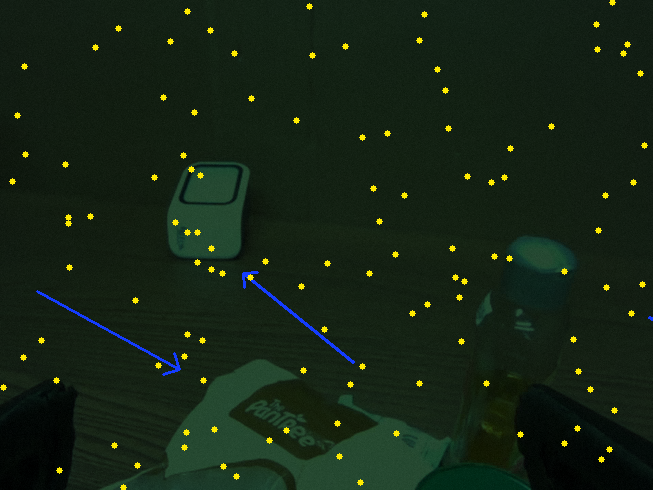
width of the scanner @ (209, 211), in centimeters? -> 9.4 cm
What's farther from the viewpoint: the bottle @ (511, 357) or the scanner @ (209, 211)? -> The scanner
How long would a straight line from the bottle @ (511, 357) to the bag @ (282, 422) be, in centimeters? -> 12.7 cm
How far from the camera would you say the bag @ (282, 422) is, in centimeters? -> 24.9 cm
